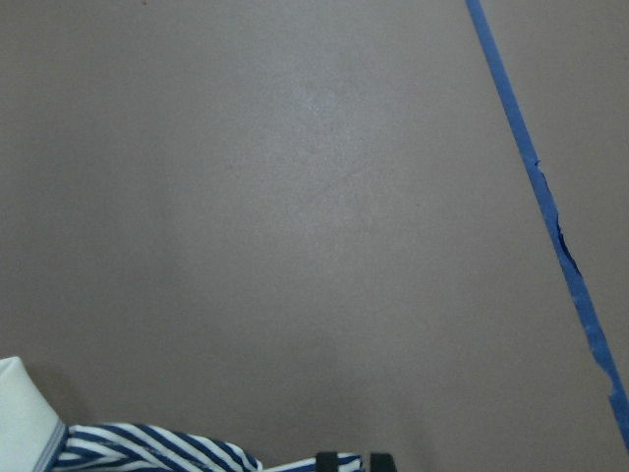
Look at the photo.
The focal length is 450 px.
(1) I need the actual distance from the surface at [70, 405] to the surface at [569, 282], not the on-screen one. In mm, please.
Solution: Roughly 265 millimeters in a straight line.
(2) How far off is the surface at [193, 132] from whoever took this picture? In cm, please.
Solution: Its depth is about 27 centimeters.
